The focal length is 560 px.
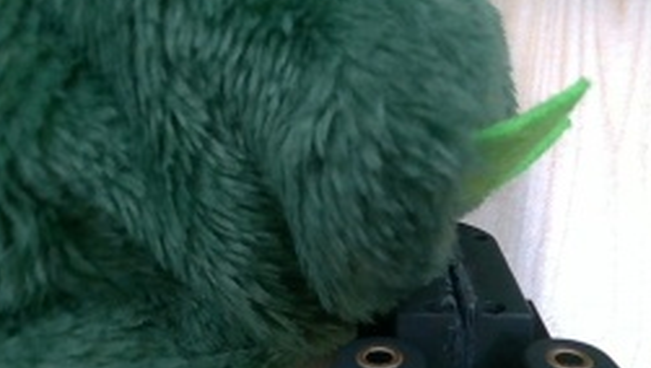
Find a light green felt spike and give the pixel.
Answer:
[527, 136]

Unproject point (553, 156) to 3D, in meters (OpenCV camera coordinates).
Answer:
(0.058, -0.007, 0.139)

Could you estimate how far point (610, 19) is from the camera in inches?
6.45

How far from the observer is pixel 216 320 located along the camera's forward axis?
92mm

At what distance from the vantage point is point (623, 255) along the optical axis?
0.409 feet

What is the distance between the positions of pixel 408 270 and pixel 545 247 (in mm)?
66

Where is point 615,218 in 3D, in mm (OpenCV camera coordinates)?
(71, 8, 129)

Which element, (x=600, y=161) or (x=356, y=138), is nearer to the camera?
(x=356, y=138)

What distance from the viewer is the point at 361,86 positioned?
67mm

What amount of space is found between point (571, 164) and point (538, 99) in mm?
21

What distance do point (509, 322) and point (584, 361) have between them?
0.011 metres

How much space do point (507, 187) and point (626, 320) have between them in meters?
0.041

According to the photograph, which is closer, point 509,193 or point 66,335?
point 66,335

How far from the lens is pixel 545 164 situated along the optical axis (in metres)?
0.138

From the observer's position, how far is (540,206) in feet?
0.432

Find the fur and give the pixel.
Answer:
(164, 182)

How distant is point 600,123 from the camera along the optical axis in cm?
14.4

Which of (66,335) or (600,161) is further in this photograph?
(600,161)

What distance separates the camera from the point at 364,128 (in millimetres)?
67
